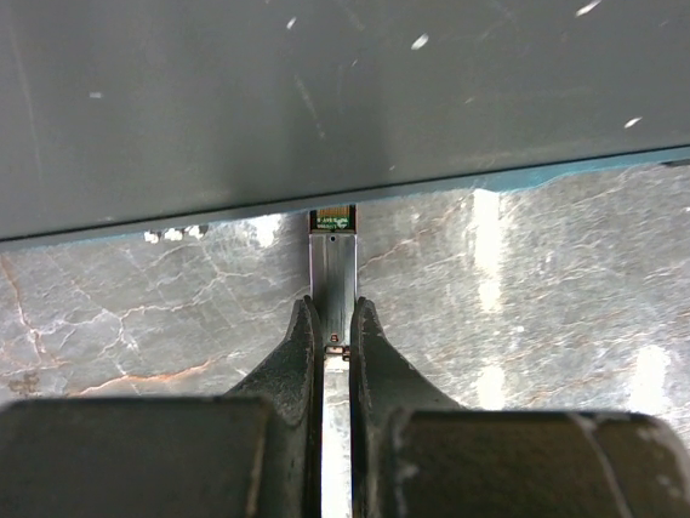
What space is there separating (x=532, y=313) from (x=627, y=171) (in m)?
0.05

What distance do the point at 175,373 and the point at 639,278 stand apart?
0.545ft

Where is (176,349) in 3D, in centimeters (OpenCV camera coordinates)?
(-6.0, 3.3, 17.0)

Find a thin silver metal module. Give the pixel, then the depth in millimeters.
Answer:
(334, 269), 139 millimeters

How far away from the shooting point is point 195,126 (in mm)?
95

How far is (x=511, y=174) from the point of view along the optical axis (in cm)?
9.9

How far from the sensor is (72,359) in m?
0.17

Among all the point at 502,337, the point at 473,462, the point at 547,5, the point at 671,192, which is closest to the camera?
the point at 473,462

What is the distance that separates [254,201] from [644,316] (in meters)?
0.14

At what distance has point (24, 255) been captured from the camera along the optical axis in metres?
0.15

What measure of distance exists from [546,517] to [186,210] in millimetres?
91

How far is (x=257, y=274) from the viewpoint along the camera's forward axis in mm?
158

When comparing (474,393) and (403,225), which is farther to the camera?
(474,393)

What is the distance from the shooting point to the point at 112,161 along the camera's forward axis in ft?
0.32

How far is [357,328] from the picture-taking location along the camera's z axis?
0.12 m

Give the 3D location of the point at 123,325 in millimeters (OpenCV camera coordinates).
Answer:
(-78, 23, 166)

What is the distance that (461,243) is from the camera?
0.15 m

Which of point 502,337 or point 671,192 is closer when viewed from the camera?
point 671,192
